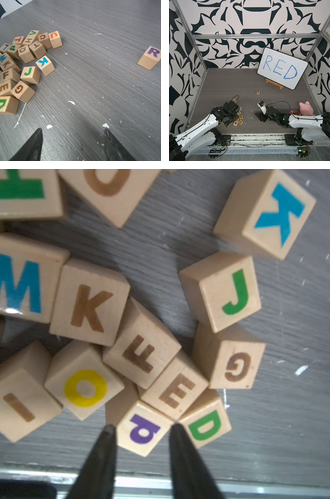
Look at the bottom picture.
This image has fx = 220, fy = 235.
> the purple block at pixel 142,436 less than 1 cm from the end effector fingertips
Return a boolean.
false
